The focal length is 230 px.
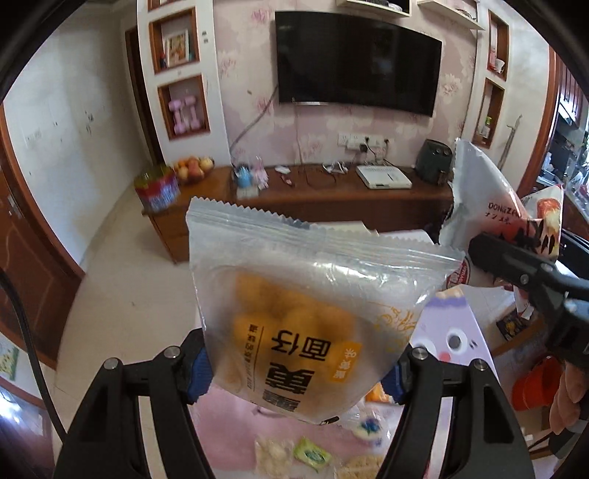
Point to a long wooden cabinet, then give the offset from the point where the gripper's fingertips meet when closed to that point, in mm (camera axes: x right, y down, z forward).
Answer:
(313, 195), offset (118, -343, 1136)

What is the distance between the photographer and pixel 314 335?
0.07 m

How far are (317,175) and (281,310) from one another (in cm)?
143.6

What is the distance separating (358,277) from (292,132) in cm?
149.2

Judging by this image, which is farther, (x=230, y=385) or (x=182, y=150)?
(x=182, y=150)

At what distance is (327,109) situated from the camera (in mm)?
1232

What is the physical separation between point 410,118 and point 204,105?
4.493 ft

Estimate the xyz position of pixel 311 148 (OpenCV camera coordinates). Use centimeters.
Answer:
(13.1, -69.2, 143.5)

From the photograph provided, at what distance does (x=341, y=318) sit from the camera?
0.07m

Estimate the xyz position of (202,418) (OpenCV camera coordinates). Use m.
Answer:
(-0.167, 0.310, 0.308)

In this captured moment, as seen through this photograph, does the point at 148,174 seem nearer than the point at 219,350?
No

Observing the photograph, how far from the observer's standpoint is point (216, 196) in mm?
1097

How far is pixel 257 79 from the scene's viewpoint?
3.460 ft

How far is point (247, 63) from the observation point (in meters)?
0.97

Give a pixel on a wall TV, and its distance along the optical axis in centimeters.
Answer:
(357,59), 93.0 centimeters

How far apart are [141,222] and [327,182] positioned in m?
1.68

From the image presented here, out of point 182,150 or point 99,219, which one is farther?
point 99,219

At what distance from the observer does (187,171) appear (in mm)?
1133

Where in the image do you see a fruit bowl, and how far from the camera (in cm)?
[193, 170], 113.4 cm

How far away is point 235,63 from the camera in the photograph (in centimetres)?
95.6

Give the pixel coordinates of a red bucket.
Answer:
(534, 383)
